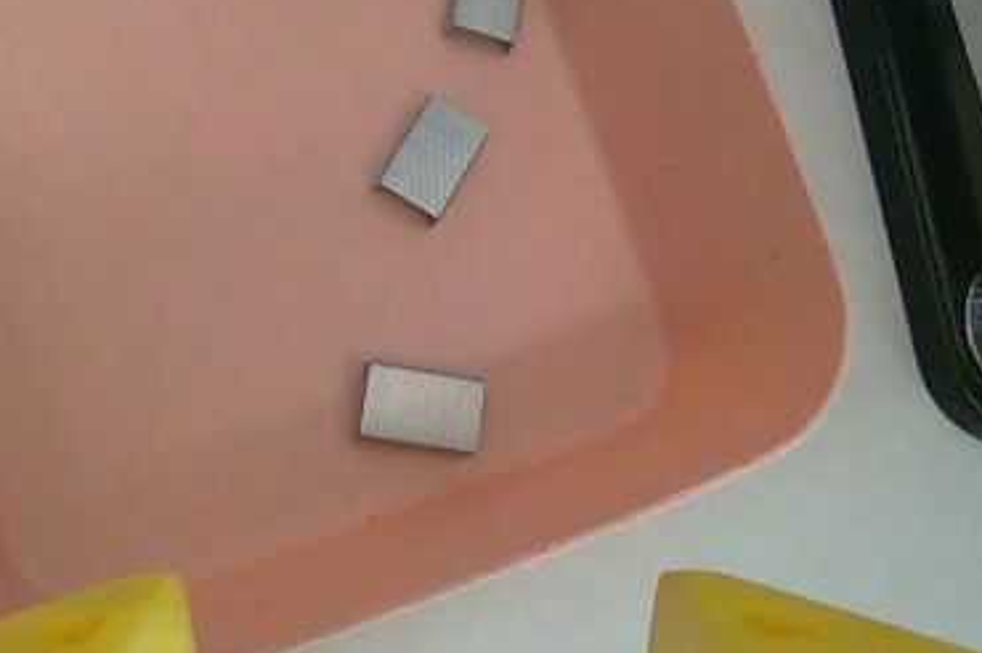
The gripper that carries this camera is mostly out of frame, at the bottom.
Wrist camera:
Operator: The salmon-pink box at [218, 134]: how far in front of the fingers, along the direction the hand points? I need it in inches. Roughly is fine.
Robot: about 4 in
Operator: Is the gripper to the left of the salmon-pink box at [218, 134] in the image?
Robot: nope
